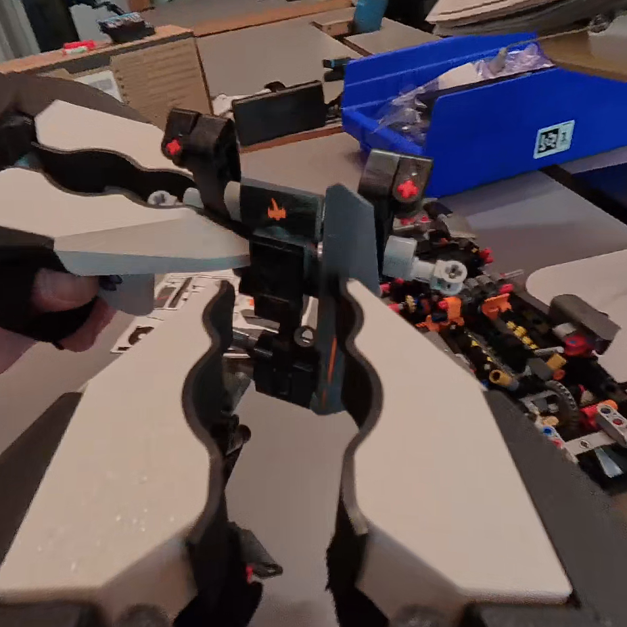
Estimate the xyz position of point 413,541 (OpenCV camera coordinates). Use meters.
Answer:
(0.012, 0.030, 0.068)

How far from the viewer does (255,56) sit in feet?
4.278

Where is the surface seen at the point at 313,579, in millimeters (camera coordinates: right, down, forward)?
(-1, 127, 246)

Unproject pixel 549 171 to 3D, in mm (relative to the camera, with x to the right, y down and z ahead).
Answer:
(244, -147, 579)

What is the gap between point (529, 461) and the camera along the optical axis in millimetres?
81

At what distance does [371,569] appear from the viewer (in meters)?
0.072

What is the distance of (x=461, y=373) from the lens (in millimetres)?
100

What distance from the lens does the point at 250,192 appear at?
14.5 centimetres

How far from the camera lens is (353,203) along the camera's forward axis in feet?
0.444

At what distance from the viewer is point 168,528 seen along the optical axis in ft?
0.220

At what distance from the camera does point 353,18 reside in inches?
61.12

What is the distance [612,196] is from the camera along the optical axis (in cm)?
51.5
